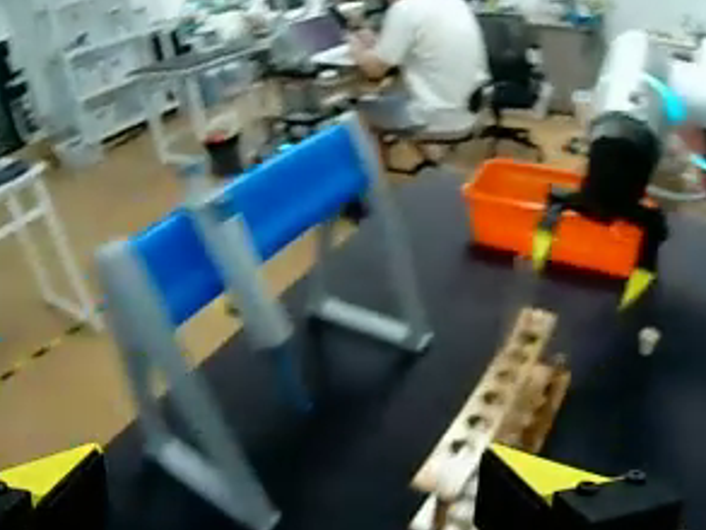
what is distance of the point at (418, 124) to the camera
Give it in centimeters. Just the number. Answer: 216.1
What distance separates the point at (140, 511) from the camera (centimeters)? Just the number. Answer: 42.1
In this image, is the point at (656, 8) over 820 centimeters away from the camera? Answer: no
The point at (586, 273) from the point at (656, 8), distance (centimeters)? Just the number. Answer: 480.5
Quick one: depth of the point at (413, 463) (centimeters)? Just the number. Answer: 46.4
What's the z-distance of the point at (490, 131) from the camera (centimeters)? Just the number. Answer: 310.9
